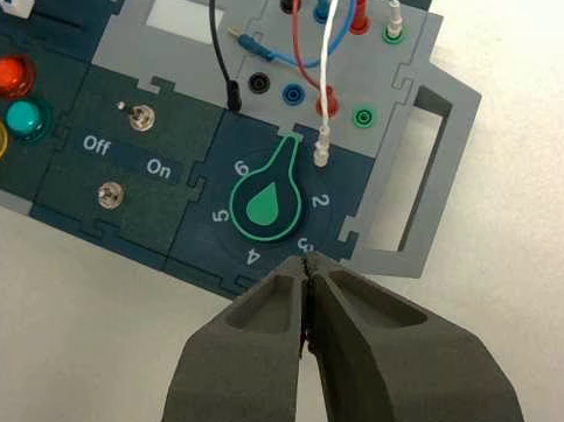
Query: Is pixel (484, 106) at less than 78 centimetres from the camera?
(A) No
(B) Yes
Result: (B) Yes
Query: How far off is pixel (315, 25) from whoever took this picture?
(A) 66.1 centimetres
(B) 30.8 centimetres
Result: (B) 30.8 centimetres
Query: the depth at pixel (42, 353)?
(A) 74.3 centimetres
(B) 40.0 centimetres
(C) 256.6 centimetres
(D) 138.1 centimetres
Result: (B) 40.0 centimetres
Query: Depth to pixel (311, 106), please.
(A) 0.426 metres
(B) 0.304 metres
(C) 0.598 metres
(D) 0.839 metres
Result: (B) 0.304 metres
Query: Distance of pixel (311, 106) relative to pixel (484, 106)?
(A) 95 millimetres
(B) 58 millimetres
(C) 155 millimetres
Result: (C) 155 millimetres
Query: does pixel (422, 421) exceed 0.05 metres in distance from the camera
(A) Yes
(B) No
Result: (A) Yes
